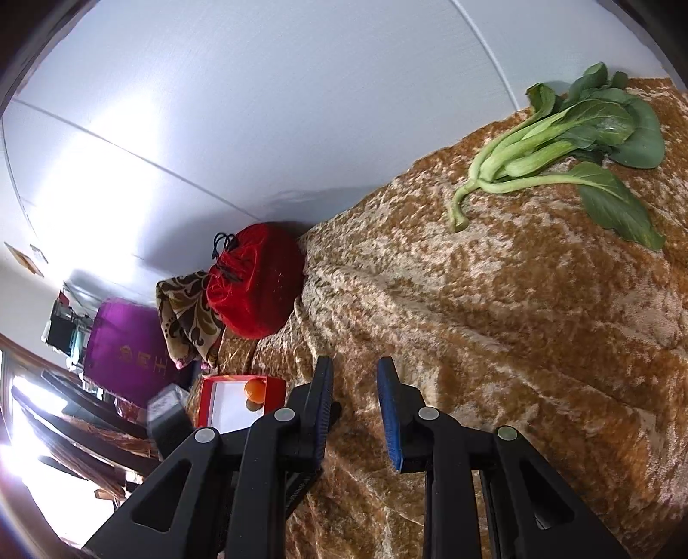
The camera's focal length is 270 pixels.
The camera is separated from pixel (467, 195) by 22 centimeters.
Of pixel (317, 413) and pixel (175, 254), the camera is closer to pixel (317, 413).
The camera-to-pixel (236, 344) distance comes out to 43 centimeters.
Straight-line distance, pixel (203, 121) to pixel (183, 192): 15 centimeters.
